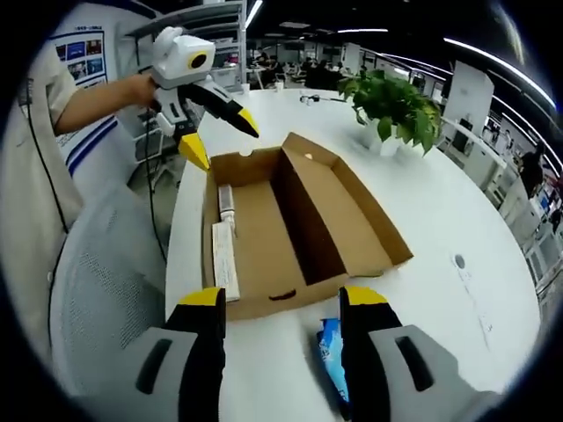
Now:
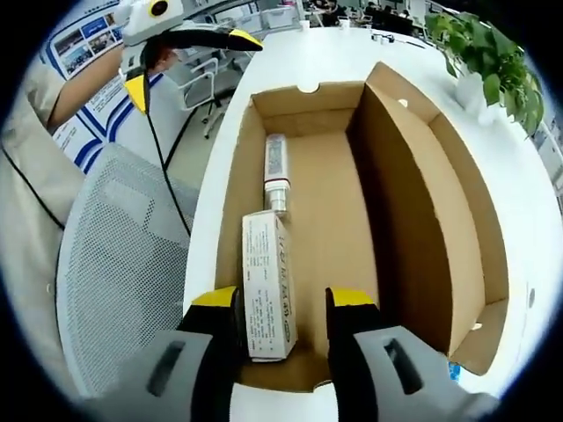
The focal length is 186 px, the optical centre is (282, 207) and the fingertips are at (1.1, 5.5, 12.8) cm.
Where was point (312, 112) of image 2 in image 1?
[248, 168]
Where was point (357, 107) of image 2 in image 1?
[277, 164]
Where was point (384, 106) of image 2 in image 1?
[291, 162]
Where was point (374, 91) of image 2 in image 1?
[286, 153]
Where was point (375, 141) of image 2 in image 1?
[287, 184]
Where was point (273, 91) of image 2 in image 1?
[223, 155]
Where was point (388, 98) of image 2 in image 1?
[296, 156]
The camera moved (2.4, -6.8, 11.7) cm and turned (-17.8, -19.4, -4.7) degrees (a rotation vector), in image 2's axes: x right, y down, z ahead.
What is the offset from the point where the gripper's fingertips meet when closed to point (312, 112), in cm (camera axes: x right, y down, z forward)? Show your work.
Same point in image 1: (248, 168)
Lens distortion: too large to triangulate
Depth ≈ 22.8 cm
Right of the camera ≈ 4.1 cm
Down from the camera ≈ -13.0 cm
From the fingertips = (right, down, depth) − fingertips = (4.1, -13.0, 22.8) − (1.1, 5.5, 12.8) = (3.0, -18.5, 10.0) cm
Would the fingertips close on that exact spot? no
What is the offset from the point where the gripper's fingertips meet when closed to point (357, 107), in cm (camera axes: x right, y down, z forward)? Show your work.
Same point in image 1: (277, 164)
Lens distortion: too large to triangulate
Depth ≈ 21.3 cm
Right of the camera ≈ 10.3 cm
Down from the camera ≈ -13.7 cm
From the fingertips = (right, down, depth) − fingertips = (10.3, -13.7, 21.3) − (1.1, 5.5, 12.8) = (9.2, -19.2, 8.5) cm
Would the fingertips close on that exact spot? no
